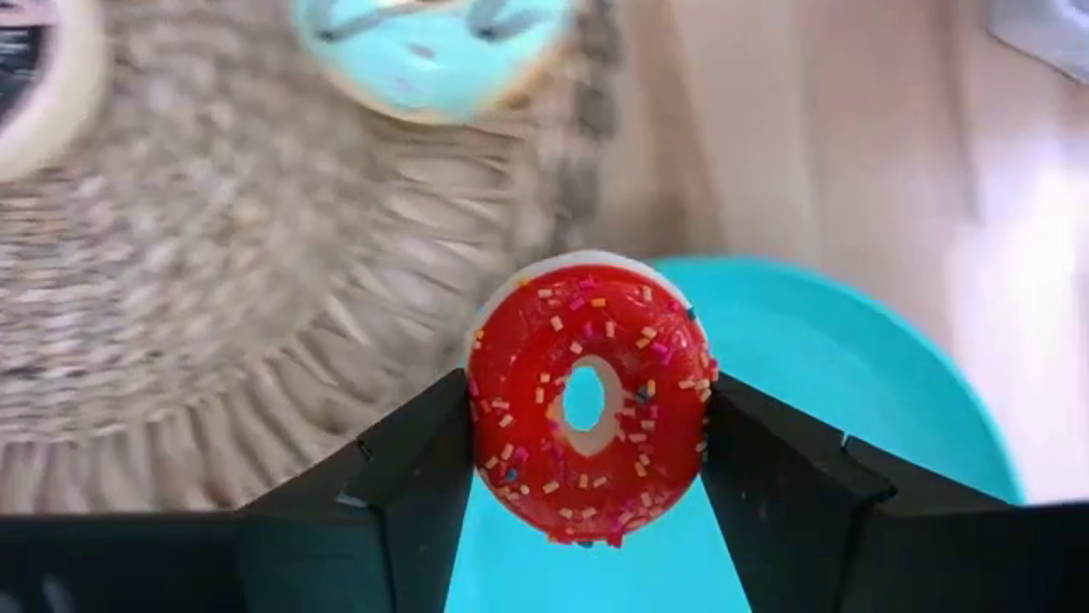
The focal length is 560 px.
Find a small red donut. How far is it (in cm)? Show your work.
Location: (587, 312)
Opposite edges: (563, 542), (609, 255)
Size in pixels = √((609 − 563)² + (542 − 255)²) = 291 px
Actual size ≈ 4.8 cm
Depth = focal length × actual size / size in pixels = 560 × 4.8 / 291 = 9.2 cm
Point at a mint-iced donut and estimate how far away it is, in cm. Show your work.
Location: (433, 60)
Opposite edges: (322, 62), (547, 62)
Size in pixels = 547 − 322 = 225 px
Actual size ≈ 6.3 cm
Depth = focal length × actual size / size in pixels = 560 × 6.3 / 225 = 15.7 cm
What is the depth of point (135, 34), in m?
0.18
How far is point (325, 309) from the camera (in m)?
0.18
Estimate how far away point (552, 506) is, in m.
0.09
